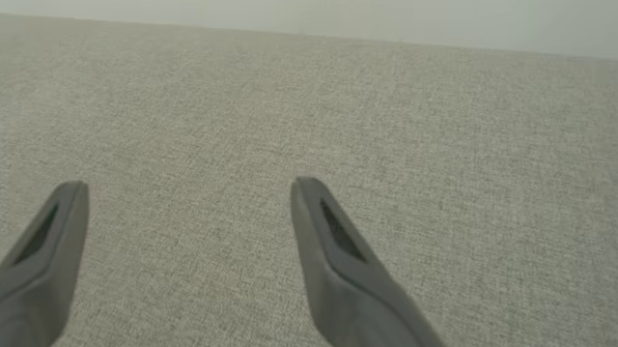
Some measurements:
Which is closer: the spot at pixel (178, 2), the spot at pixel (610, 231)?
The spot at pixel (610, 231)
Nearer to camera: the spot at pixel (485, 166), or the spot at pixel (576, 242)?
The spot at pixel (576, 242)
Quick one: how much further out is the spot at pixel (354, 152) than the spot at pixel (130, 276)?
5.9 centimetres
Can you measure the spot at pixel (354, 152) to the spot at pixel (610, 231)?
9.8 centimetres
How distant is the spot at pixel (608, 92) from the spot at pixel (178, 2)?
45.6 centimetres
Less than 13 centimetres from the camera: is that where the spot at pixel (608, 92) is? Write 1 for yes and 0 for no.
0
